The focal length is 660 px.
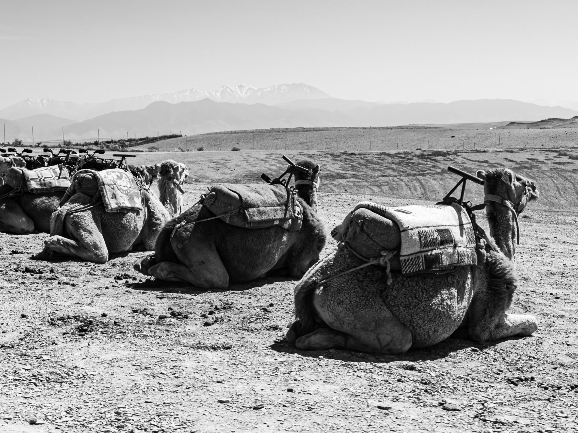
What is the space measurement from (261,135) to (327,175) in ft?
163

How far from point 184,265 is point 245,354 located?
8.89 ft

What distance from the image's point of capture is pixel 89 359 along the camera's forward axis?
16.8ft

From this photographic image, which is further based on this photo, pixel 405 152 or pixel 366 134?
pixel 366 134

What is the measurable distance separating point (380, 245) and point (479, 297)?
3.78 feet

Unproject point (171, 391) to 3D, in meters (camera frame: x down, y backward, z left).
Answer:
(1.20, -4.50, 0.81)

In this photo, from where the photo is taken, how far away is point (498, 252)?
597 cm

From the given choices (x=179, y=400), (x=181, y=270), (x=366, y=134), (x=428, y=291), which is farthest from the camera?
(x=366, y=134)

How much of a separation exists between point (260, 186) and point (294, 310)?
117 inches

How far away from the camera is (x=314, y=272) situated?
5.66 meters

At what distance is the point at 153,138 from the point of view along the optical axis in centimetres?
7398

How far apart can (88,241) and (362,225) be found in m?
5.09

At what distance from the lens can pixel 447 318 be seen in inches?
219

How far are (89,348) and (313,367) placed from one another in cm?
188

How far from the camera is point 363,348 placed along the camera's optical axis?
544 centimetres

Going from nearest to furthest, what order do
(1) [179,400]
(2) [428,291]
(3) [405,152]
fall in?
(1) [179,400], (2) [428,291], (3) [405,152]

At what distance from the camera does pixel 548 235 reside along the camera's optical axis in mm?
14727

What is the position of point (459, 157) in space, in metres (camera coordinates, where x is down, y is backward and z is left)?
(-3.33, -36.77, -9.54)

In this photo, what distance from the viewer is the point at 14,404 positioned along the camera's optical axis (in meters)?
4.17

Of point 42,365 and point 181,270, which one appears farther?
point 181,270

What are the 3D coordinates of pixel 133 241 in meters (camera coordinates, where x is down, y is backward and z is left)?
(0.38, -10.10, 2.39)

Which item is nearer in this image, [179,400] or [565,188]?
[179,400]

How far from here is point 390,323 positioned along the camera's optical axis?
5391 mm
